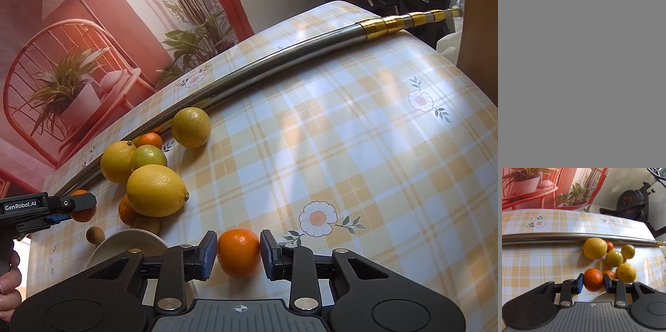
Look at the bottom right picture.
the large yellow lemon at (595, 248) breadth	5.7 cm.
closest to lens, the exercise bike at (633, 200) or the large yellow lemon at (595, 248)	The large yellow lemon.
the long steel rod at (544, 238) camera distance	20.3 cm.
